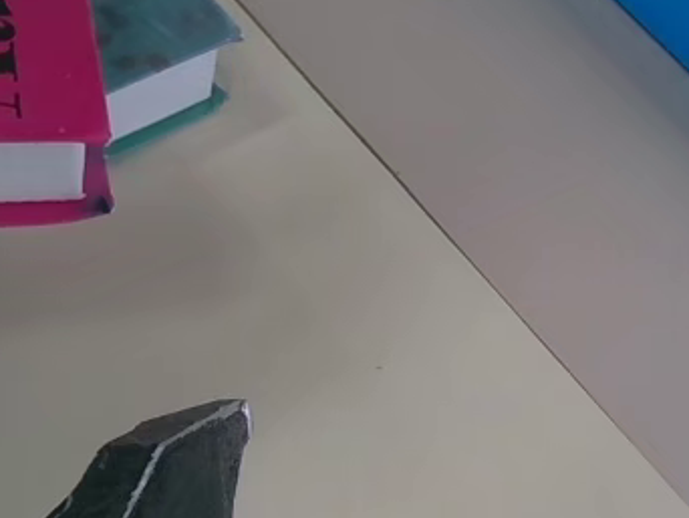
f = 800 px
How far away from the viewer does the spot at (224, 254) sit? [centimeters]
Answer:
25.2 cm
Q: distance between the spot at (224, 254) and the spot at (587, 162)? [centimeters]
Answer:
16.0 cm
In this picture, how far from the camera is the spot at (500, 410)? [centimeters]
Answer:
25.3 cm
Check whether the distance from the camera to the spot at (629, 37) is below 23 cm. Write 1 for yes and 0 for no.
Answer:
0
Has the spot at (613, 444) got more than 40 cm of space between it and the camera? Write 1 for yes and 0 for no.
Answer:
0
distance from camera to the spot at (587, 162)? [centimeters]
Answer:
32.5 cm
